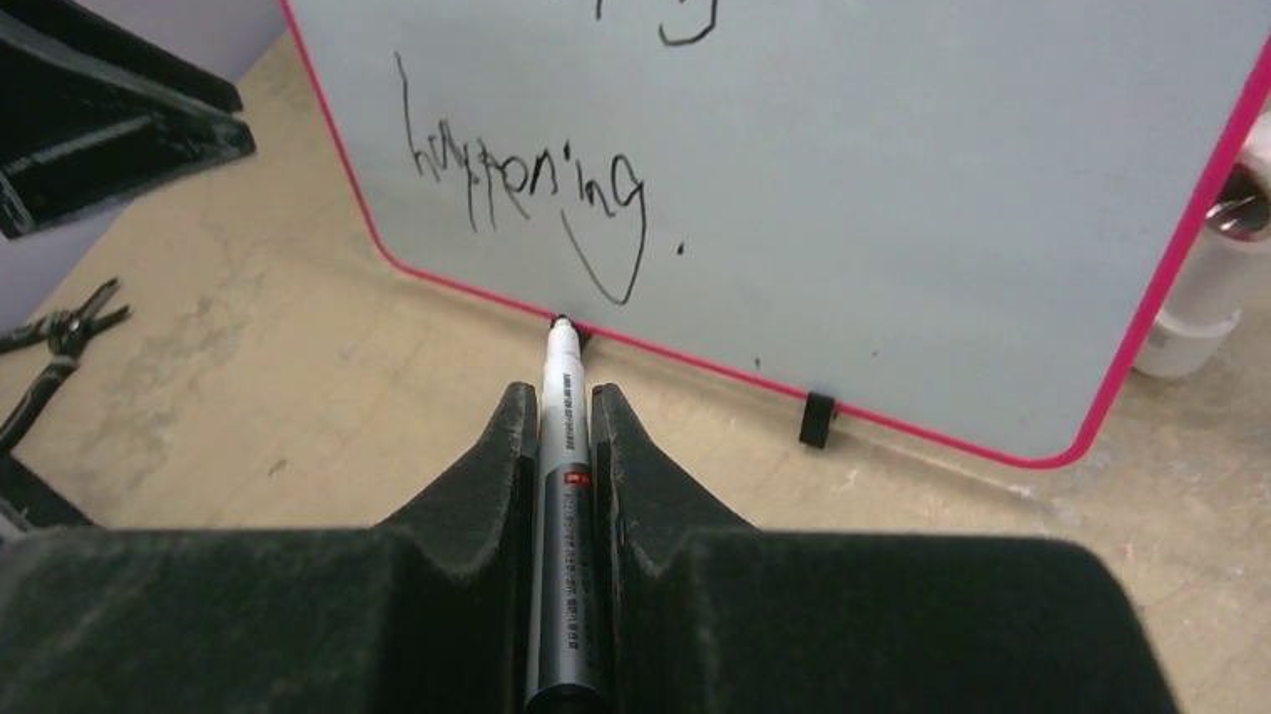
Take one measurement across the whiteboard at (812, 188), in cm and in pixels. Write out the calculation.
Physical size: about 41.6 cm
Endpoints: (357, 188), (1216, 188)
Size in the image = 1216 - 357 = 859 px
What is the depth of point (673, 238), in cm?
34.5
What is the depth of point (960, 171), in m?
0.251
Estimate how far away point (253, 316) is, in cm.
54.4
